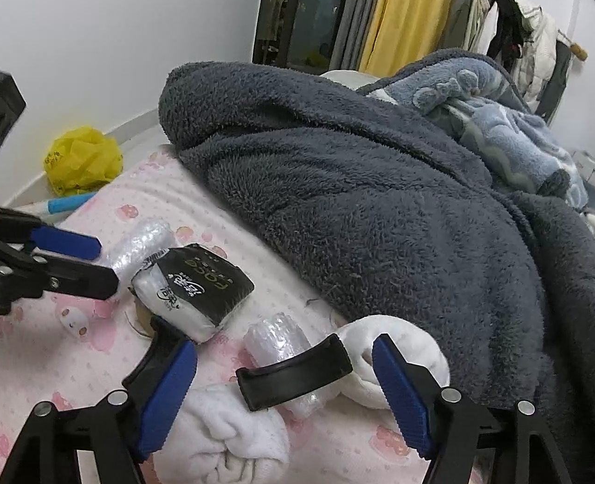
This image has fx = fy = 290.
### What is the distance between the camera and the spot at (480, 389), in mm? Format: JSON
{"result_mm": 136}

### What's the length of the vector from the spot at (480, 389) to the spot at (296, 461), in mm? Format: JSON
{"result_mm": 122}

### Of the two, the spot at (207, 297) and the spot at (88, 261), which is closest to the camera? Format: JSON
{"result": "spot at (207, 297)"}

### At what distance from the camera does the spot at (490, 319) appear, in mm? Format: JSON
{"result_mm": 152}

